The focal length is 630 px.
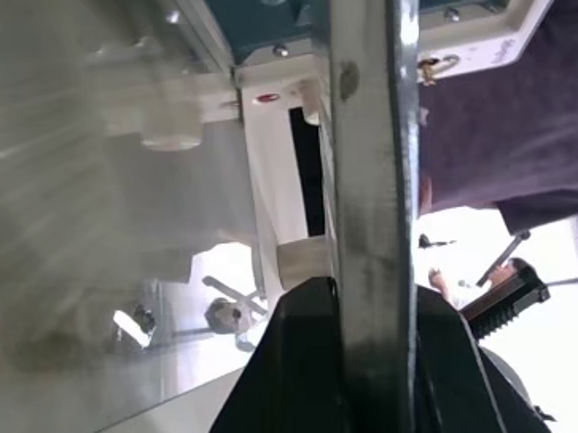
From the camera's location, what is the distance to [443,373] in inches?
2.56

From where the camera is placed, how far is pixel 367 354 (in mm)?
63

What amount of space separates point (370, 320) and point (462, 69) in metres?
0.34

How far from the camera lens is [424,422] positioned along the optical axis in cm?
6.2

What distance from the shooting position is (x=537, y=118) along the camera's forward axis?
0.96m

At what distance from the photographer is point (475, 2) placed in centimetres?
32.6

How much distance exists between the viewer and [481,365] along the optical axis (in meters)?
0.07

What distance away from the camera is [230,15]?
0.31 m

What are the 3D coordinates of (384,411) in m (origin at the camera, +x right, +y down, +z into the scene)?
(0.010, 0.020, 0.063)

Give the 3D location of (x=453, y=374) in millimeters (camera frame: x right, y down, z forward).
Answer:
(17, 17, 65)

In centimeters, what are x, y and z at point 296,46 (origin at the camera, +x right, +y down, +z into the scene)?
(0.4, -9.2, 34.5)

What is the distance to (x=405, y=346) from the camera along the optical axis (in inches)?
2.43

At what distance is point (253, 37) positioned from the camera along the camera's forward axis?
1.110 feet

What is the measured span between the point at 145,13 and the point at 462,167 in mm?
786
